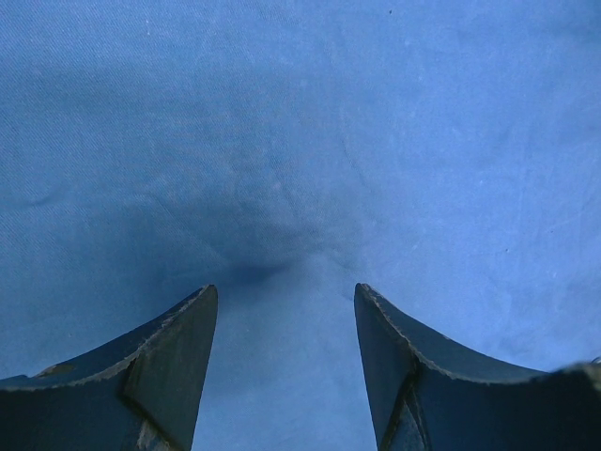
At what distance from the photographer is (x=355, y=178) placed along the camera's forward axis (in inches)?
6.82

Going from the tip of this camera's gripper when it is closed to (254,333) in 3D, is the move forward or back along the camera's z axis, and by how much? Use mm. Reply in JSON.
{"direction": "forward", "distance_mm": 26}

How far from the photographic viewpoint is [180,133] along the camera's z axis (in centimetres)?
13.5

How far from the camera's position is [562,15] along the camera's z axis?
8.00 inches

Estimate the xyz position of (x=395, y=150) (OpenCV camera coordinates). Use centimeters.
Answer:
(4.4, -3.8, 17.9)

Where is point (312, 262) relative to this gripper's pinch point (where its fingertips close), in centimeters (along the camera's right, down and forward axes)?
(1.1, -0.8, 2.8)

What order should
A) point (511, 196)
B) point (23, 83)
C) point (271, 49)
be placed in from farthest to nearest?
point (511, 196) → point (271, 49) → point (23, 83)

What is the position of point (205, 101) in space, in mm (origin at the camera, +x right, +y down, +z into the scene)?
(-38, -47, 136)

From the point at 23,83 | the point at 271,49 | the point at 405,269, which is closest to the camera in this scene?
the point at 23,83

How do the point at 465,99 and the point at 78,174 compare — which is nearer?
the point at 78,174

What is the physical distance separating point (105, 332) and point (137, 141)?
7.7 cm

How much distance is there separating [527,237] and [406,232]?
10.3 cm

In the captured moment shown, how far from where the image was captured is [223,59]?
0.439 ft

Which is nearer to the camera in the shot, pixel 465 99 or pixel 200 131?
pixel 200 131

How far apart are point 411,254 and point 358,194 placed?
0.052m

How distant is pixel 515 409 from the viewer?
4.6 centimetres

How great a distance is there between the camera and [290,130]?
0.500 feet

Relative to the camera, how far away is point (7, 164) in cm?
11.7

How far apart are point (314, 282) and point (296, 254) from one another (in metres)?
0.019

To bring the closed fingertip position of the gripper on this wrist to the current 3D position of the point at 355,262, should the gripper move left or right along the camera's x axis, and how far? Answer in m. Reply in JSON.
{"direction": "right", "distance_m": 0.033}

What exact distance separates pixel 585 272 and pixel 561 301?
0.030m

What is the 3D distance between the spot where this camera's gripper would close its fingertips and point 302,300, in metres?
0.034

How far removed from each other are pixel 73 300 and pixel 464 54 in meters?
0.207

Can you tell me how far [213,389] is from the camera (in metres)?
0.174

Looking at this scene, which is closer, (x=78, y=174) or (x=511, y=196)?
(x=78, y=174)

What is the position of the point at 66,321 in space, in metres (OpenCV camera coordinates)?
(-0.092, 0.036, 0.138)

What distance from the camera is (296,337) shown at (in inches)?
7.30
